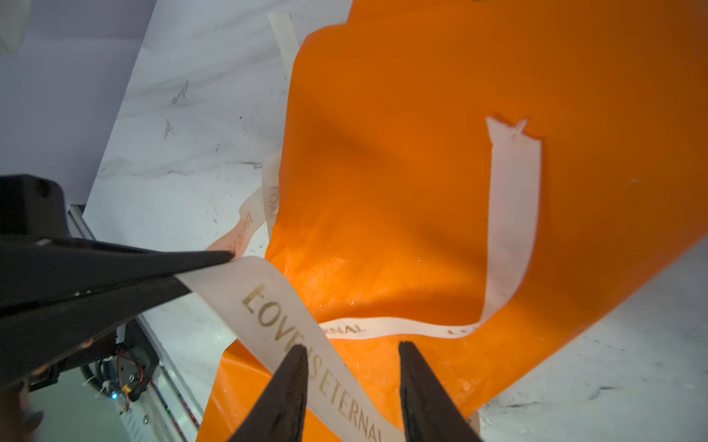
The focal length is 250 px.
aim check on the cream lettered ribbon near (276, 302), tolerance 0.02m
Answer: no
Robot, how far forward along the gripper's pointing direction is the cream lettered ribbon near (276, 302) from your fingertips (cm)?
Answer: 1.5cm
